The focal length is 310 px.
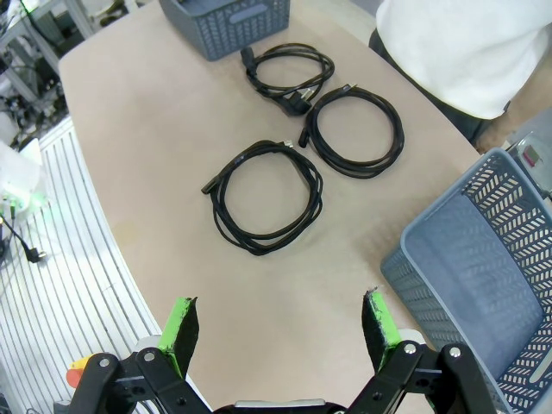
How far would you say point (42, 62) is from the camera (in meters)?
1.476

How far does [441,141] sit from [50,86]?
2225 mm

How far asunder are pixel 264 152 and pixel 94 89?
434mm

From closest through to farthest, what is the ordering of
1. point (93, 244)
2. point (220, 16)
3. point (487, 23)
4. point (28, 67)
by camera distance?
point (487, 23) → point (220, 16) → point (93, 244) → point (28, 67)

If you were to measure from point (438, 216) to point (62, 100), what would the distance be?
219.7 cm

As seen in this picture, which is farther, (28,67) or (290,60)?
(28,67)

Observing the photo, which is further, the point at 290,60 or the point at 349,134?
the point at 290,60

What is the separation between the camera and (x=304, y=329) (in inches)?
15.64

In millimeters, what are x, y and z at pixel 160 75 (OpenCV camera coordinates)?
(-237, -282, 566)

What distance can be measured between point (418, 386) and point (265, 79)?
0.554 m

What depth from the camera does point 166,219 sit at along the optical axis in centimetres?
46.0

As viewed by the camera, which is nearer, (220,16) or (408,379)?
(408,379)

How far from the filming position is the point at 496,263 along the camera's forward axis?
407 mm

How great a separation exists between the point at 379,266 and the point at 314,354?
153 mm

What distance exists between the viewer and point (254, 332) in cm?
39.9

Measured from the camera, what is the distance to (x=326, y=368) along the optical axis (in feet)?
1.240

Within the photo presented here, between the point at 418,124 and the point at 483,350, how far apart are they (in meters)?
0.391

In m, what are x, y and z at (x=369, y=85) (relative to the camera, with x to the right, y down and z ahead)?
(0.173, -0.237, 0.531)

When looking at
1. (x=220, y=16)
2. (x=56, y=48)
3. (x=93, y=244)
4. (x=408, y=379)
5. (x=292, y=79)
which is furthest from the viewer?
(x=56, y=48)

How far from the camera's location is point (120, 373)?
8.3 cm

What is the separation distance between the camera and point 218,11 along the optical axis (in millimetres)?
459

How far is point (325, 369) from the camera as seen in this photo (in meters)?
0.377

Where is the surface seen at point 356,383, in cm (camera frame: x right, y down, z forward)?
(10.8, 22.9, 36.8)
